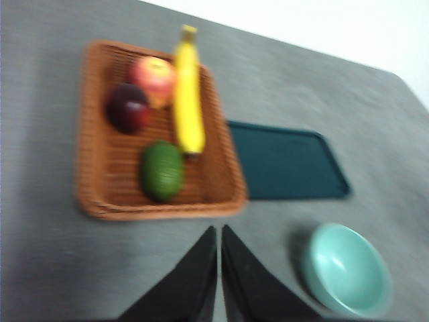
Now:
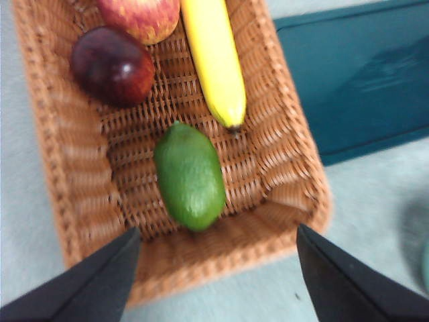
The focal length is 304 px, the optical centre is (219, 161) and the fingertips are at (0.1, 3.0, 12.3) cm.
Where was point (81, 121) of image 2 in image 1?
[102, 129]
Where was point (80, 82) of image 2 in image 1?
[107, 111]
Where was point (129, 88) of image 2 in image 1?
[134, 118]
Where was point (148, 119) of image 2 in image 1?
[138, 144]
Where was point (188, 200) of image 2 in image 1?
[159, 177]
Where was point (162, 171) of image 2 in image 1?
[146, 160]
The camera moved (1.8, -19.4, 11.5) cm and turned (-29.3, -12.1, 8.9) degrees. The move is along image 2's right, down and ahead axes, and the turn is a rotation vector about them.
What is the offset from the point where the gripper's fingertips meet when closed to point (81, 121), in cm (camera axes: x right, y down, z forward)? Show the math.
Same point in image 1: (102, 129)
Lens distortion: small
Without the rotation = (102, 129) rotated by (29.3, 12.1, -8.9) degrees = (140, -27)
Parallax in y = -27 - 121 = -148 px
Pixels from centre = -27 - 161 = -188 px
Depth = (focal length * move down - pixels from centre * move ahead) / parallax = (304 * (-19.4) - (-188) * 11.5) / (-148) = (-5897.6 - (-2162)) / (-148) = -3735.6 / (-148) = 25.2 cm
Right of the camera = (x - centre x) * depth / focal length = (81 - 219) * 25.2 / 304 = -11.4 cm
Down from the camera = (y - centre y) * depth / focal length = (121 - 161) * 25.2 / 304 = -3.3 cm
From the fingertips = (right, down, depth) - fingertips = (-11.4, -3.3, 25.2) - (0.1, 3.0, 12.3) = (-11.5, -6.3, 12.9) cm
If I closed now, would that point be between the fingertips? no
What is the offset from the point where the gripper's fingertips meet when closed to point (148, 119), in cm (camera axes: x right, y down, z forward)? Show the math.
Same point in image 1: (138, 144)
Lens distortion: small
Without the rotation = (138, 144) rotated by (29.3, 12.1, -8.9) degrees = (182, -18)
Parallax in y = -18 - 119 = -137 px
Pixels from centre = -18 - 161 = -179 px
Depth = (focal length * move down - pixels from centre * move ahead) / parallax = (304 * (-19.4) - (-179) * 11.5) / (-137) = (-5897.6 - (-2058.5)) / (-137) = -3839.1 / (-137) = 28.0 cm
Right of the camera = (x - centre x) * depth / focal length = (148 - 219) * 28.0 / 304 = -6.5 cm
Down from the camera = (y - centre y) * depth / focal length = (119 - 161) * 28.0 / 304 = -3.9 cm
From the fingertips = (right, down, depth) - fingertips = (-6.5, -3.9, 28.0) - (0.1, 3.0, 12.3) = (-6.6, -6.9, 15.7) cm
If I closed now, would that point be between the fingertips? no
